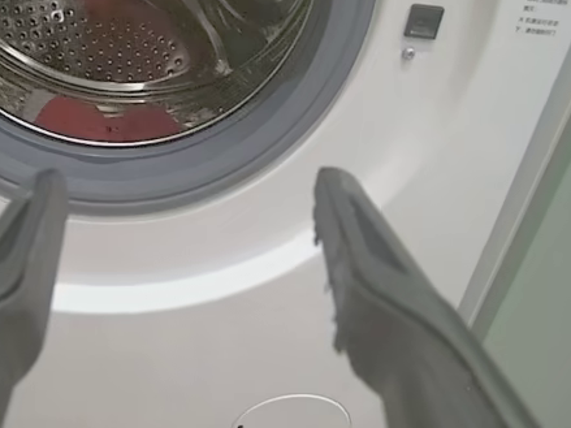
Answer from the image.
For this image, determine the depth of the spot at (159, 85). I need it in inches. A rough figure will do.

17 inches.

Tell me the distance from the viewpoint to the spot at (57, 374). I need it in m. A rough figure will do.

0.53 metres.

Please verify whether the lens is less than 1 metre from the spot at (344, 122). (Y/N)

Y.

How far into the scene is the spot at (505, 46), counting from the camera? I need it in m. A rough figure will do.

0.41 metres.

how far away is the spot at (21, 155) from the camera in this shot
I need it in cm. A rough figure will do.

44 centimetres.

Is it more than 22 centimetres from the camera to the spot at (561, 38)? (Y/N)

Y.

